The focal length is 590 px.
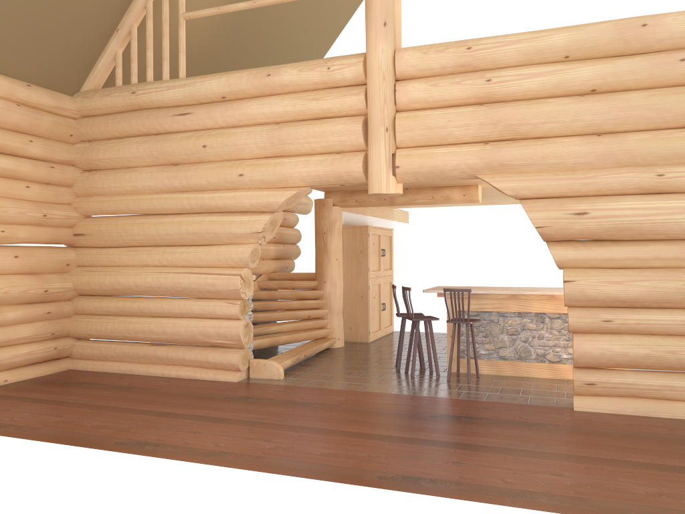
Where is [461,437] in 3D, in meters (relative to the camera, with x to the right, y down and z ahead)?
(1.17, 1.78, 5.84)

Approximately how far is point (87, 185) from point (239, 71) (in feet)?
10.2

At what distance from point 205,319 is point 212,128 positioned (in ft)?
9.28

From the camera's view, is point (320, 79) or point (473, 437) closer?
point (473, 437)

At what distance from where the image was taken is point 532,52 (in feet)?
23.3

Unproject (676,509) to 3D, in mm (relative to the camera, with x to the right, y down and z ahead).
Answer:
(2348, 1774, 4168)

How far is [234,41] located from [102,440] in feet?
27.7

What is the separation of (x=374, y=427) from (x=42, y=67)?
7.16m

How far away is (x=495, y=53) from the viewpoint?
23.7 ft

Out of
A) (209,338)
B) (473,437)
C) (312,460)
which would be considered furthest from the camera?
(209,338)

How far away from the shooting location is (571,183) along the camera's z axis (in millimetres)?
6917

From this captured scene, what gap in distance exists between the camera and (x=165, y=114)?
354 inches

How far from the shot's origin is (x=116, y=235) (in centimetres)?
933

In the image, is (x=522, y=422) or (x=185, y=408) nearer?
(x=522, y=422)

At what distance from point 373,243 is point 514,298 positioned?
14.4 ft

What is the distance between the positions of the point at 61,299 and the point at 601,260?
7897 mm

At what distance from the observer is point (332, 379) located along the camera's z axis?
862 centimetres

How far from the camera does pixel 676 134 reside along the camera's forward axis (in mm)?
6539

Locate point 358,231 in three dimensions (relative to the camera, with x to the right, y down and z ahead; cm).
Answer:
(32, -52, 1224)

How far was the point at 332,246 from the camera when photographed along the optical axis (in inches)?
455

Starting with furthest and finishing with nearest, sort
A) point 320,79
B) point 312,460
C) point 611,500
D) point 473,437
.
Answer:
1. point 320,79
2. point 473,437
3. point 312,460
4. point 611,500

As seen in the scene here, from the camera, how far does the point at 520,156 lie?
7087 mm
